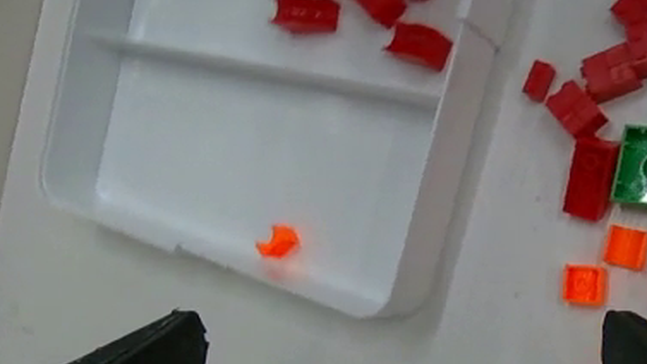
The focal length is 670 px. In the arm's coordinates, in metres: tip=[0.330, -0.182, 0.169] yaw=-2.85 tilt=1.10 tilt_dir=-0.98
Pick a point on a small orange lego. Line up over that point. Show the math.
Small orange lego: at (584, 282)
Going straight down, the gripper lands at: (598, 331)
Error right in the picture ≈ -0.003 m
Error up in the picture ≈ 0.020 m
Picture right, in the arm's axes = (cos(yaw), sin(yaw)) = (cos(-2.85), sin(-2.85)) = (-0.958, -0.287)
Picture up, in the arm's axes = (-sin(yaw), cos(yaw)) = (0.287, -0.958)
Move = error right × picture right + error up × picture up = -0.003 × (-0.958, -0.287) + 0.020 × (0.287, -0.958) = (0.009, -0.018) m
New position = tip + move = (0.330, -0.182) + (0.009, -0.018) = (0.339, -0.200) m
Length of the move = √(0.009² + (-0.018)²) = 0.02012 m
Lined up already (within 0.02 m)? 0.02012 ≥ 0.02, so no
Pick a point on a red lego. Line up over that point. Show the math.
Red lego: at (596, 157)
Going straight down, the gripper lands at: (598, 331)
Error right in the picture ≈ 0.007 m
Error up in the picture ≈ 0.070 m
Picture right, in the arm's axes = (cos(yaw), sin(yaw)) = (cos(-2.85), sin(-2.85)) = (-0.958, -0.287)
Picture up, in the arm's axes = (-sin(yaw), cos(yaw)) = (0.287, -0.958)
Move = error right × picture right + error up × picture up = 0.007 × (-0.958, -0.287) + 0.070 × (0.287, -0.958) = (0.013, -0.069) m
New position = tip + move = (0.330, -0.182) + (0.013, -0.069) = (0.343, -0.251) m
Length of the move = √(0.013² + (-0.069)²) = 0.070 m
Lined up already (within 0.02 m)? 0.070 ≥ 0.02, so no
